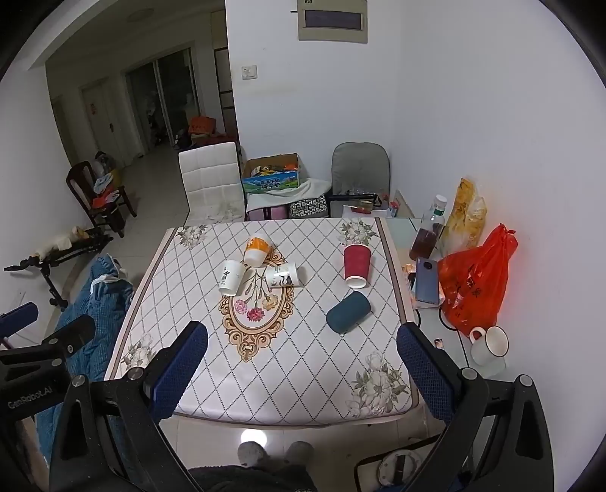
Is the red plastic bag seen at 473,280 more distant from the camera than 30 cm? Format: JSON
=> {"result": true}
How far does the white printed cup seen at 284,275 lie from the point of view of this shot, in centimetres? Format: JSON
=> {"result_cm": 63.4}
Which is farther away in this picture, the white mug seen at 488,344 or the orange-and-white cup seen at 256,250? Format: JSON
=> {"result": "orange-and-white cup"}
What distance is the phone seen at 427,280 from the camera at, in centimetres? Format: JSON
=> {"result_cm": 58.7}
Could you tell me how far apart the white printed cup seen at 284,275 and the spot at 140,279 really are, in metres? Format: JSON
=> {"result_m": 1.640}
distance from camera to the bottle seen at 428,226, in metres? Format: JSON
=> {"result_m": 0.635}
